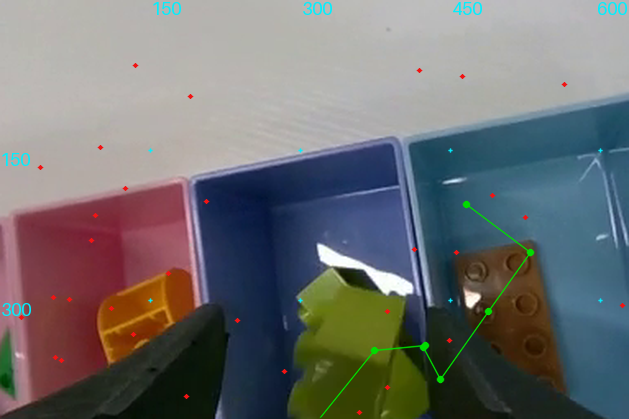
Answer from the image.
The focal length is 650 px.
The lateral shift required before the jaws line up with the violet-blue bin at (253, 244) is 3.3 cm to the left.
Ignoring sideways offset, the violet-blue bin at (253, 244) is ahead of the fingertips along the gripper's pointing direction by 8.5 cm.
